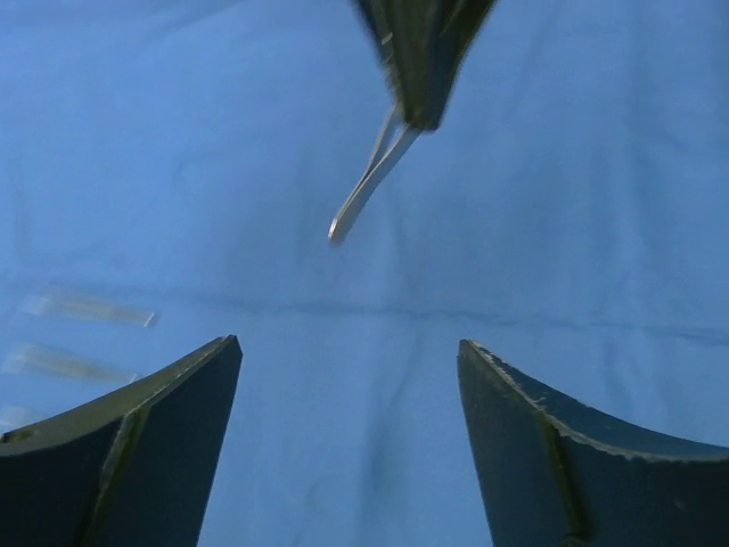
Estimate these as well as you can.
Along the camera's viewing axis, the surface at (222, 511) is 0.308 m out.
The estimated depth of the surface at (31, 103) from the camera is 0.420 m.
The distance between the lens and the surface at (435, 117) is 0.171 m.
